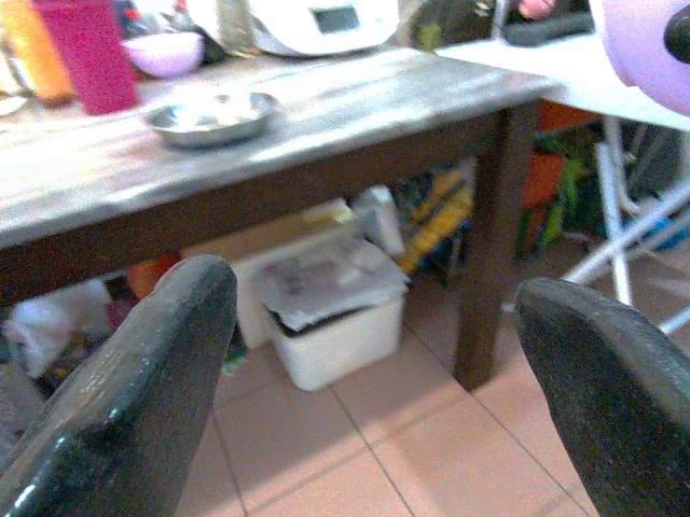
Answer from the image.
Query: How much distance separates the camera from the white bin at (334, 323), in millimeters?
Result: 984 millimeters from the camera.
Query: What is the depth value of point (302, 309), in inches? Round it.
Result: I'd say 36 inches.
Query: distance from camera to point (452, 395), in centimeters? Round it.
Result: It's about 102 centimeters away.
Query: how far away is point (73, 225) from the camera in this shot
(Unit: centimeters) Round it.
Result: Close to 40 centimeters.
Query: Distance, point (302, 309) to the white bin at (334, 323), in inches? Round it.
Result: The distance is about 4 inches.
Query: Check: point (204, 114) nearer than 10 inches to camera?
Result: no
